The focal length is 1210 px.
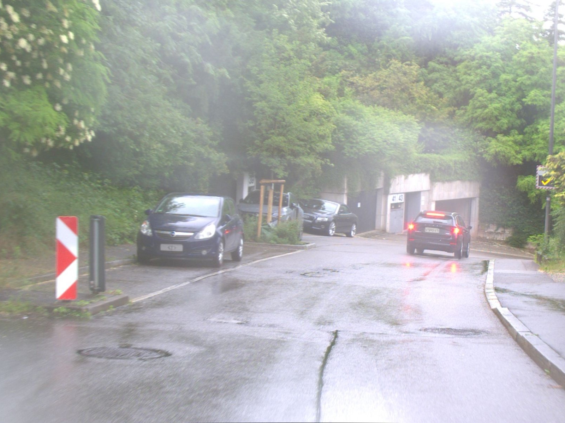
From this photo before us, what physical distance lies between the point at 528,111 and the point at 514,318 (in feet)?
182

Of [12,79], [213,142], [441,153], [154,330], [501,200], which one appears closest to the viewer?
[154,330]

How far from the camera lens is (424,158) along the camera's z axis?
63.3 m

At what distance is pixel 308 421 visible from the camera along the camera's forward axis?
827cm

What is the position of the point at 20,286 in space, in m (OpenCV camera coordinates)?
(-3.13, 0.88, 14.45)

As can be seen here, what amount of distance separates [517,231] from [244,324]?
57.1 meters

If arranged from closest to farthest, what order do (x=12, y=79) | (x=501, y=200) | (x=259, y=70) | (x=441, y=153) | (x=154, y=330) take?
1. (x=154, y=330)
2. (x=12, y=79)
3. (x=259, y=70)
4. (x=441, y=153)
5. (x=501, y=200)

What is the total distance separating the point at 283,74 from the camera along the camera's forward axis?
3717 cm

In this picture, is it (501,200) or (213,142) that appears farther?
(501,200)

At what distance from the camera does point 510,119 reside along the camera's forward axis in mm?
68058

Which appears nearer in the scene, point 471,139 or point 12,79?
point 12,79

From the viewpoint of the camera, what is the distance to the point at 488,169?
2733 inches

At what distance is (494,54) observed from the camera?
229 feet

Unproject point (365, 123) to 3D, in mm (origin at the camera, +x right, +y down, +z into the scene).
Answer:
(3772, -4010, 55189)

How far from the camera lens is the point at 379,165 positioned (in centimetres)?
5812

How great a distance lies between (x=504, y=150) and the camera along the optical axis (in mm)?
67412

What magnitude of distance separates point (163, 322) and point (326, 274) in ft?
32.8

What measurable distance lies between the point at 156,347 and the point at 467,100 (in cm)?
6200

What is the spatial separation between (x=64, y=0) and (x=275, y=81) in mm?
15526

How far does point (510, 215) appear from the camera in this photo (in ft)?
230

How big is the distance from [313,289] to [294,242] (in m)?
14.4

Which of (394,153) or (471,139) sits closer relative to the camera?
(394,153)

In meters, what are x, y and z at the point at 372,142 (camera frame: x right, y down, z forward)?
(4.05, -3.12, 54.79)
